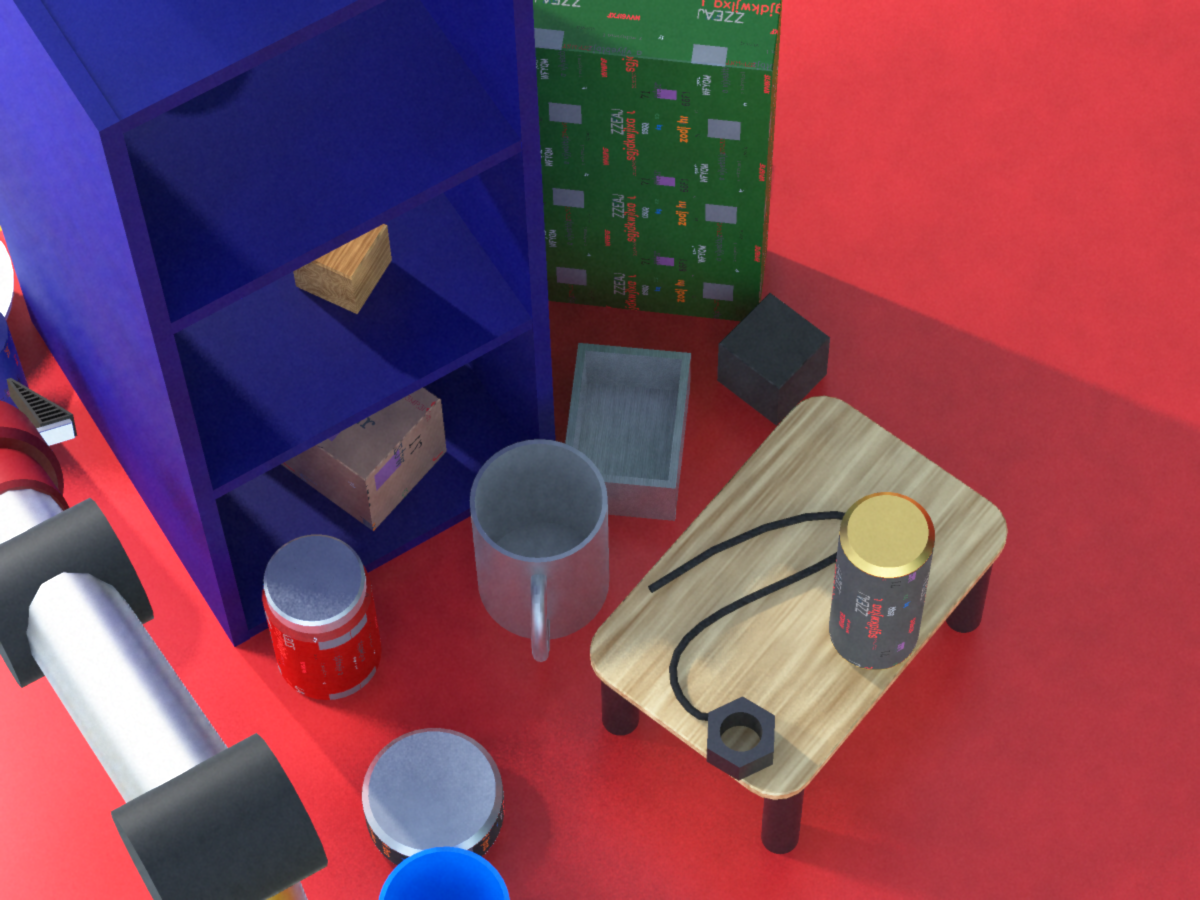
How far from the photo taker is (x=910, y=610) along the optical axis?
6.260ft

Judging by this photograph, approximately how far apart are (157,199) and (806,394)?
54.6cm

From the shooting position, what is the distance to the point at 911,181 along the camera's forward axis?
2264 millimetres

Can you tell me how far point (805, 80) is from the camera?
7.555 ft

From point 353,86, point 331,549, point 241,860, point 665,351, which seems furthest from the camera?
point 665,351

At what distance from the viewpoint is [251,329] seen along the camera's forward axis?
78.03 inches

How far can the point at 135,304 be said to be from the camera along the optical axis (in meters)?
1.76

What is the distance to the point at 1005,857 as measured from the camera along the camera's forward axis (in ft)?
6.69

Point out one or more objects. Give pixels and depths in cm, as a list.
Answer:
- mug (541, 521): 214.3 cm
- nut (746, 718): 194.8 cm

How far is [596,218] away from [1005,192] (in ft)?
1.01

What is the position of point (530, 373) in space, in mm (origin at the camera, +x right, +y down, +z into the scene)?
(-42, -47, 2053)

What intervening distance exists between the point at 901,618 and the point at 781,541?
0.417 ft

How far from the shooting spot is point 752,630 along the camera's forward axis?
6.519 feet

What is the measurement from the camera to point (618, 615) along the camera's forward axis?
199.2 cm

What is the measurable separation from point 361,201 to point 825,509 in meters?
0.39

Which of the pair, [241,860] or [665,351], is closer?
[241,860]

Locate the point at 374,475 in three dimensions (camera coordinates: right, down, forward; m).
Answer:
(-0.139, 0.016, 2.080)

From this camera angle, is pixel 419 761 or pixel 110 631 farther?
pixel 419 761
